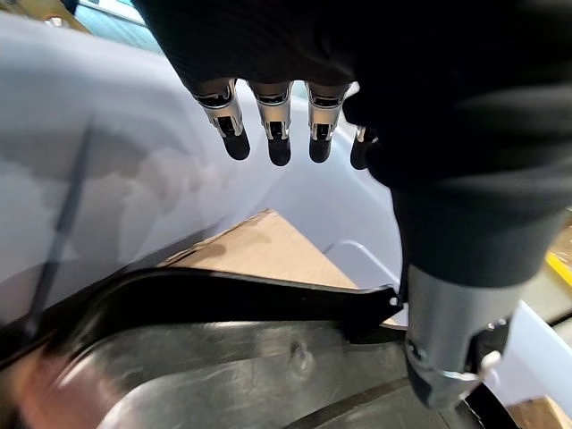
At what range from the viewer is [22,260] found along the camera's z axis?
0.148 metres

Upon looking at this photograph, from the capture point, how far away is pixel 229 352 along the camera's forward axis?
15.1 centimetres

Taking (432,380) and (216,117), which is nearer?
(432,380)

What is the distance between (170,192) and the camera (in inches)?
8.22

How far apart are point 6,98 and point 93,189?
63 mm

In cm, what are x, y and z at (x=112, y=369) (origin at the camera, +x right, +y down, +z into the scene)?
(-8.1, 6.3, 12.7)

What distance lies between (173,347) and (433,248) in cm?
13.3

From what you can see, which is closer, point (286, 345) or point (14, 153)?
point (14, 153)

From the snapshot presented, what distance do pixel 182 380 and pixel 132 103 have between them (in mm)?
140

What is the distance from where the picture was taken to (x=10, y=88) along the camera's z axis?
9.8cm

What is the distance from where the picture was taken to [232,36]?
0.197 feet

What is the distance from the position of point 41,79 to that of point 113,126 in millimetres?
38

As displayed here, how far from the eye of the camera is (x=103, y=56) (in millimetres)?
118

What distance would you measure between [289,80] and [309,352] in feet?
0.481

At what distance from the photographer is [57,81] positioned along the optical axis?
0.359 ft

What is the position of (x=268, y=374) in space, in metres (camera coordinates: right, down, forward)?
(-0.013, 0.078, 0.152)

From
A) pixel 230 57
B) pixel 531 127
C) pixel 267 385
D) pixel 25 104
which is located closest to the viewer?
pixel 531 127

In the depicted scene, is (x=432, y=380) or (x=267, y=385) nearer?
(x=432, y=380)

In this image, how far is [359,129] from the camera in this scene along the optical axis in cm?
14.5

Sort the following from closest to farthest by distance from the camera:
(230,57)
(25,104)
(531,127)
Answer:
(531,127)
(230,57)
(25,104)

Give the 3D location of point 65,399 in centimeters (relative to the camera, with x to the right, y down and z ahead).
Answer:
(-9.3, 7.0, 11.5)

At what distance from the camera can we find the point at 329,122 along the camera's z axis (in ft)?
0.482
